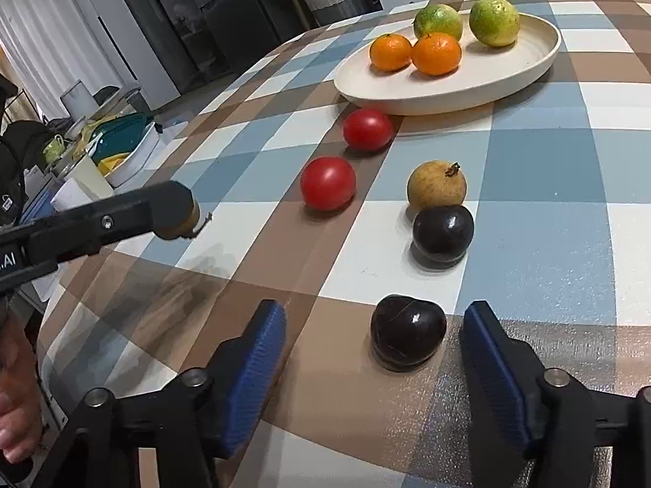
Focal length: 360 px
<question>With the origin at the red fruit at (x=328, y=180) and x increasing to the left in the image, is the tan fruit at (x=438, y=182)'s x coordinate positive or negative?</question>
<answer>negative</answer>
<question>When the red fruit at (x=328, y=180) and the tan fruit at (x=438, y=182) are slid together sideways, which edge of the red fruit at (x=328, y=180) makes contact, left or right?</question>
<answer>right</answer>
